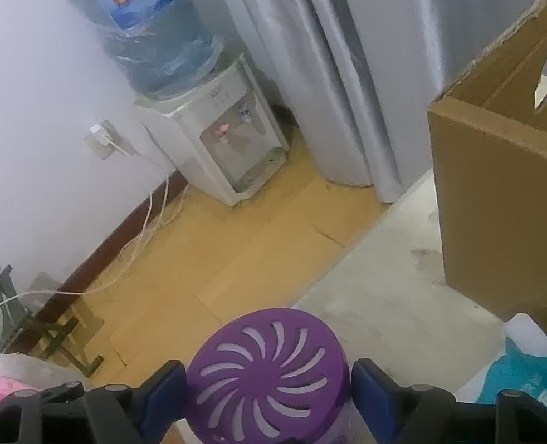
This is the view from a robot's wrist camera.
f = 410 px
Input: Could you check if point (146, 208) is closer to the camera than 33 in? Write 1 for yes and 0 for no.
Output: 0
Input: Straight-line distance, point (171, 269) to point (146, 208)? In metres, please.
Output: About 0.26 m, straight-line.
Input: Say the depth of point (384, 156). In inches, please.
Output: I'd say 35 in.
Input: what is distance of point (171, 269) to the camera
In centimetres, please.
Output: Depth: 118 cm.
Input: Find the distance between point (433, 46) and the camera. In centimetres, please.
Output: Roughly 52 cm from the viewpoint.
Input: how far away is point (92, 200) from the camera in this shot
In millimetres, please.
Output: The depth is 1189 mm.
